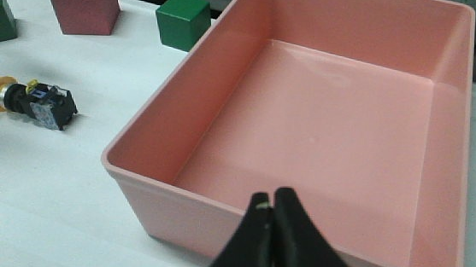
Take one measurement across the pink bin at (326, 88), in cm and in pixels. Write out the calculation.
Physical size ≈ 23.6 cm
Edges: (164, 81), (466, 167)
Size in the image = sqrt((466 - 164)^2 + (167 - 81)^2) = 314 px
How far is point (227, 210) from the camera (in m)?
0.264
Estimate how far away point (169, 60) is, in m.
0.520
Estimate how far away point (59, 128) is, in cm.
43.0
